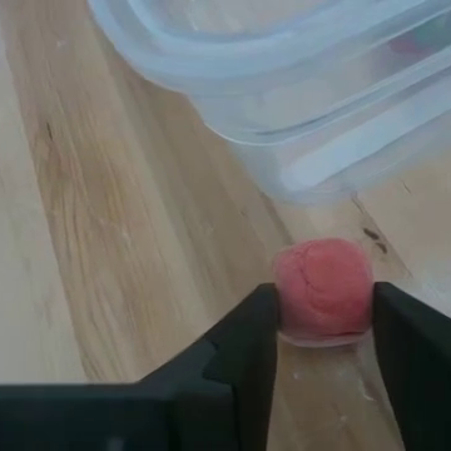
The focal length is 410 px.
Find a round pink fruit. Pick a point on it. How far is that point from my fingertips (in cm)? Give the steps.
Where the fingertips would meet: pixel (326, 297), depth ≈ 10.9 cm
Round pink fruit: pixel (322, 282), depth ≈ 11.0 cm
Ahead = object depth - fingertip depth = 11.0 - 10.9 = 0.1 cm
Right of the fingertips ≈ -0.1 cm
Down from the fingertips ≈ -0.4 cm
Total distance = √(ahead² + right² + down²) = √(0.1² + (-0.1)² + (-0.4)²) = 0.4 cm
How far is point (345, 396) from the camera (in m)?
0.11
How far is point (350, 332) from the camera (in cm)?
11.1
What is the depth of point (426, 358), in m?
0.07
